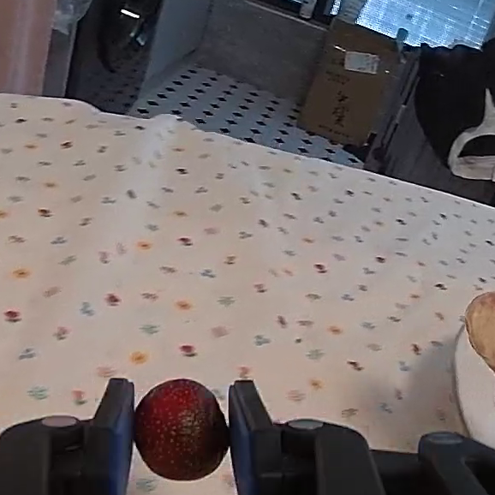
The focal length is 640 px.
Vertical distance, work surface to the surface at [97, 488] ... 11.7 centimeters
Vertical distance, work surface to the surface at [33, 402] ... 0.0 centimeters
